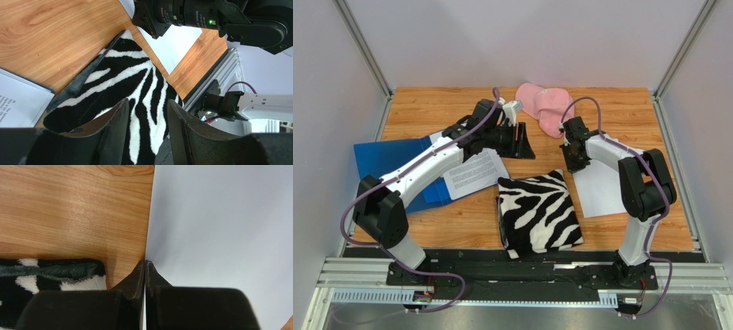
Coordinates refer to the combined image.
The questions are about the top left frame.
Need depth of the zebra cloth near x=137, y=72 from the camera. Answer in metres. Round it.
=> 0.31
How far away from the viewer does the spot at x=95, y=59 sit? Answer in metres. Round it.
=> 0.30
Depth estimate for the spot at x=89, y=47, please. Answer in metres. Round it.
=> 0.30
Is the spot at x=100, y=158 nearer to the point the photo was taken from than the spot at x=174, y=69?
=> yes
Out of the spot at x=208, y=59 and the spot at x=154, y=157, which one is the farther away?
=> spot at x=208, y=59
Find the distance between the spot at x=156, y=133 and the camera. Answer in metres. Round it.
=> 0.36
